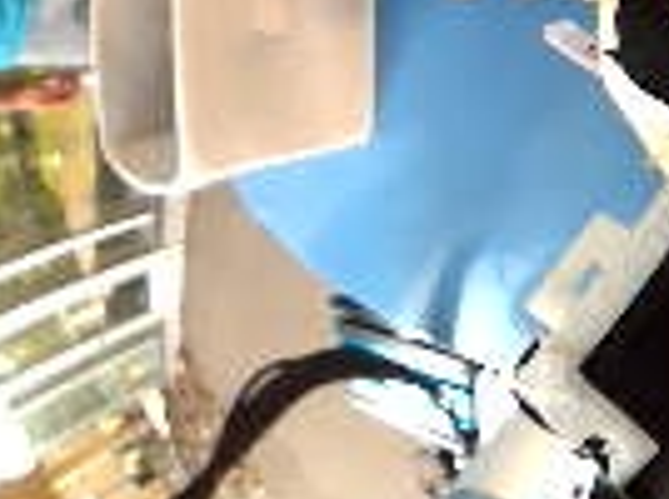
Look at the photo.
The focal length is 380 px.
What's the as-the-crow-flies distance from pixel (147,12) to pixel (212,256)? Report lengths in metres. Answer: Around 2.510 m
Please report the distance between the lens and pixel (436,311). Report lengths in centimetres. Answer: Around 32.9 cm
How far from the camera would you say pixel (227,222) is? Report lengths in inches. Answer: Around 93.7 in
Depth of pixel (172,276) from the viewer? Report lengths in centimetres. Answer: Around 329.7 cm
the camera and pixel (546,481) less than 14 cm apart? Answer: Nope
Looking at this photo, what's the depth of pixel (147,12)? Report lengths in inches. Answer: Around 13.2 in
